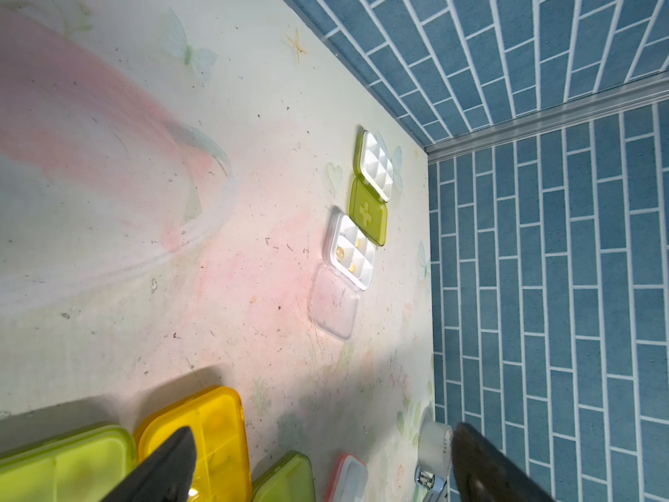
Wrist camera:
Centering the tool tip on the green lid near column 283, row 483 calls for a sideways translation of 0.04 m left.
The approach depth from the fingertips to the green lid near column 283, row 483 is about 0.08 m.
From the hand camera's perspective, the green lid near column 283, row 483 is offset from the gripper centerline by 0.19 m down.
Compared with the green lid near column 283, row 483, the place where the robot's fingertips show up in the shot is higher.
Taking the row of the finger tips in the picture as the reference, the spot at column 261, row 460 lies below it.
